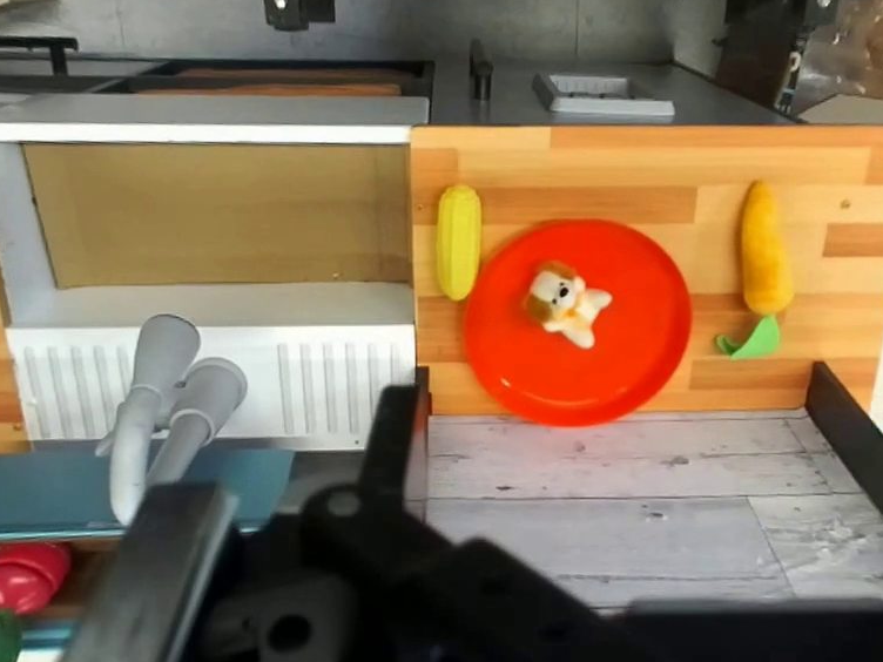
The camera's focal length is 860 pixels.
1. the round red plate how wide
The span of the round red plate from edge to edge is 177 mm.
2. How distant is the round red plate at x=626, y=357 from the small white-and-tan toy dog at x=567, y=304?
Straight-line distance, the small white-and-tan toy dog to the round red plate: 86 mm.
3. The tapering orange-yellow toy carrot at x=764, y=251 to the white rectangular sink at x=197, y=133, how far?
distance from the tapering orange-yellow toy carrot to the white rectangular sink is roughly 438 mm
